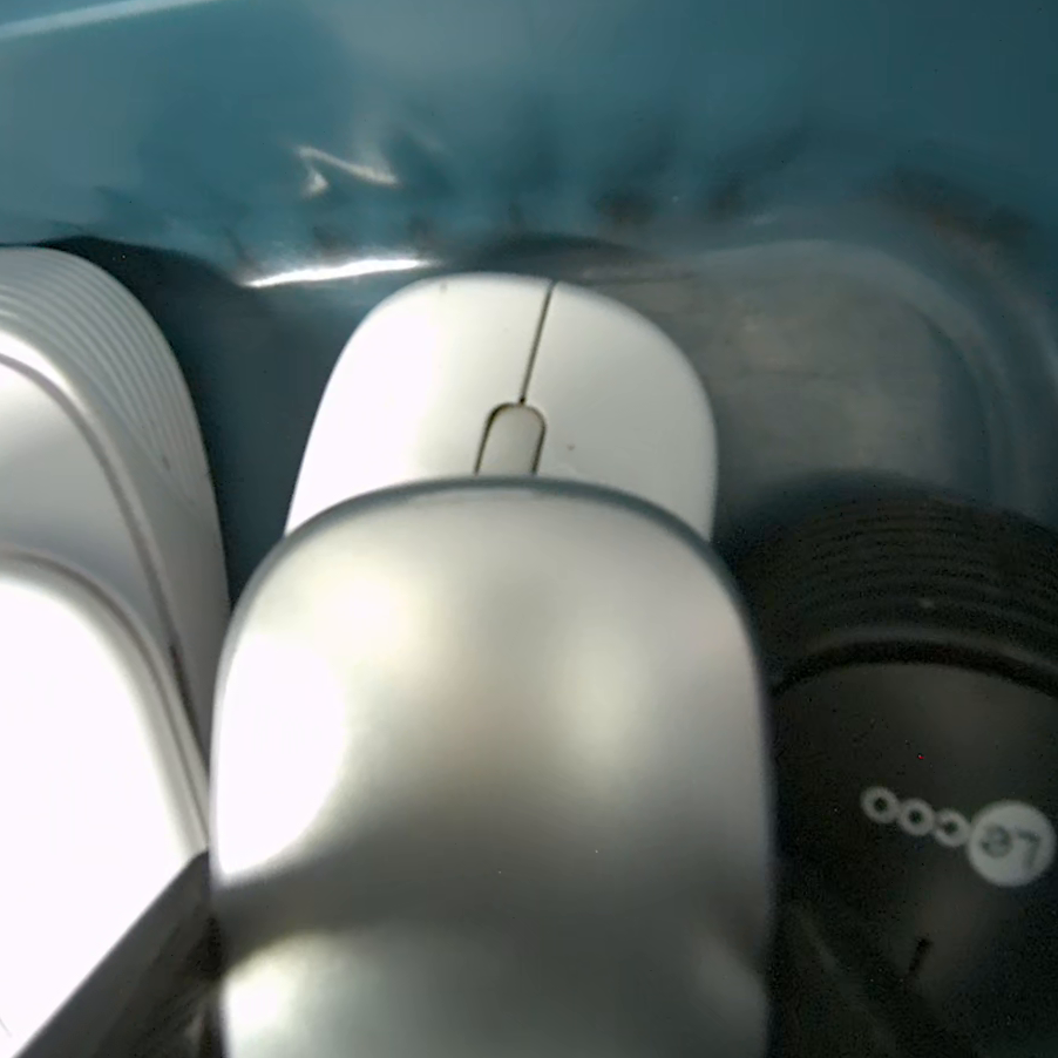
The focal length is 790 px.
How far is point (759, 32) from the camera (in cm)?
7.1
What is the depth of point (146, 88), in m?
0.081
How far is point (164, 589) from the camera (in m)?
0.116
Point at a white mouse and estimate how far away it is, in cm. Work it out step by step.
Location: (511, 378)
Opposite edges: (322, 400), (710, 408)
Apparent size = sqrt((710 - 322)^2 + (408 - 400)^2) = 388 px
Actual size ≈ 5.2 cm
Distance = focal length * actual size / apparent size = 790 * 5.2 / 388 = 10.6 cm
